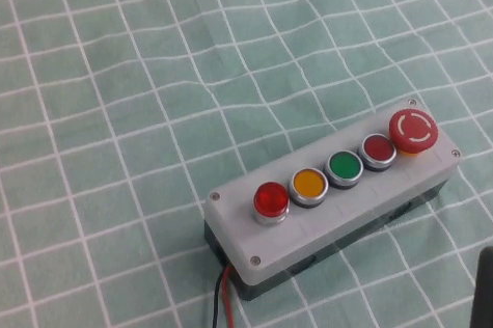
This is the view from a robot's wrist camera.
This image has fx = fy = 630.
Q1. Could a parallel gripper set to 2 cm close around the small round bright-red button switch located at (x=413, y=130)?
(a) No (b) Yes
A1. a

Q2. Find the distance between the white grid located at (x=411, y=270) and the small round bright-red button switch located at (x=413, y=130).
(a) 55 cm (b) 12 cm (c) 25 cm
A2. b

